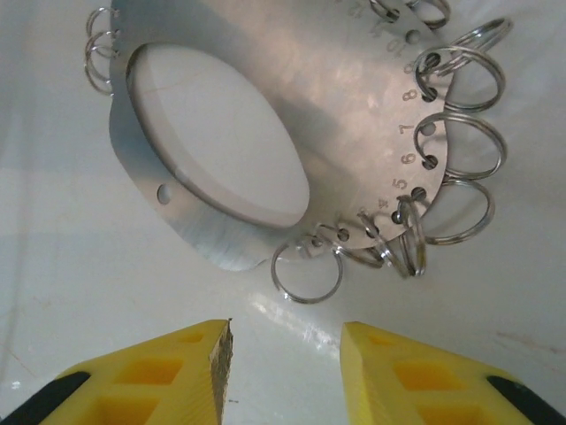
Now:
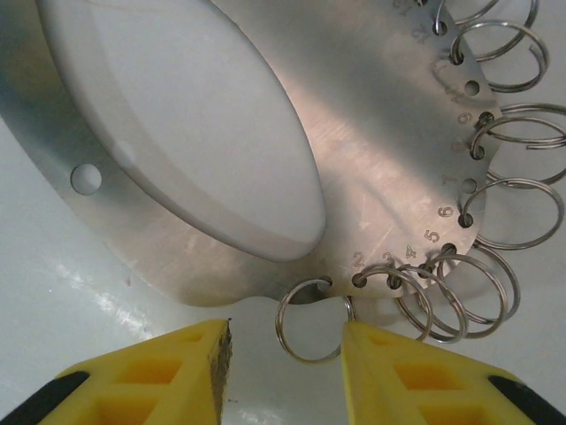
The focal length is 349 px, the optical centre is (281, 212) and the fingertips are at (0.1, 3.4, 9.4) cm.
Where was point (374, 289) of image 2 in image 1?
[356, 241]
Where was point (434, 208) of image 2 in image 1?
[397, 158]
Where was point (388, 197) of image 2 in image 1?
[354, 159]
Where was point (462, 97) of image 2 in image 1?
[404, 49]
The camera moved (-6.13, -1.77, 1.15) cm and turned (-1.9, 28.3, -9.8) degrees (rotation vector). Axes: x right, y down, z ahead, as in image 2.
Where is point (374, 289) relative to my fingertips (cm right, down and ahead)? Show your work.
Match in image 1: (356, 241)
Lens distortion: small
Without the rotation = (356, 241) rotated by (1.9, -28.3, 9.8) degrees = (175, 227)
Parallax in x = 175 - 374 = -199 px
Pixels from centre = 175 - 281 = -106 px
Depth = (focal length · move right - pixels from centre · move ahead) / parallax = (349 · (-6.13) - (-106) · 1.15) / (-199) = (-2139.37 - (-121.9)) / (-199) = -2017.47 / (-199) = 10.1 cm
Right of the camera = (x - centre x) · depth / focal length = (374 - 281) · 10.1 / 349 = 2.7 cm
Down from the camera = (y - centre y) · depth / focal length = (289 - 212) · 10.1 / 349 = 2.2 cm
Offset = (right, down, depth) - fingertips = (2.7, 2.2, 10.1) - (0.1, 3.4, 9.4) = (2.6, -1.2, 0.7) cm
Between the fingers? maybe
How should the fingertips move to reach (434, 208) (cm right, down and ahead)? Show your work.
Match in image 1: (397, 158)
Lens distortion: small
Without the rotation = (397, 158) rotated by (1.9, -28.3, 9.8) degrees = (229, 154)
Parallax in x = 229 - 434 = -205 px
Pixels from centre = 229 - 281 = -52 px
Depth = (focal length · move right - pixels from centre · move ahead) / parallax = (349 · (-6.13) - (-52) · 1.15) / (-205) = (-2139.37 - (-59.8)) / (-205) = -2079.57 / (-205) = 10.1 cm
Right of the camera = (x - centre x) · depth / focal length = (434 - 281) · 10.1 / 349 = 4.4 cm
Down from the camera = (y - centre y) · depth / focal length = (208 - 212) · 10.1 / 349 = -0.1 cm
Offset = (right, down, depth) - fingertips = (4.4, -0.1, 10.1) - (0.1, 3.4, 9.4) = (4.3, -3.5, 0.7) cm
Between the fingers? no
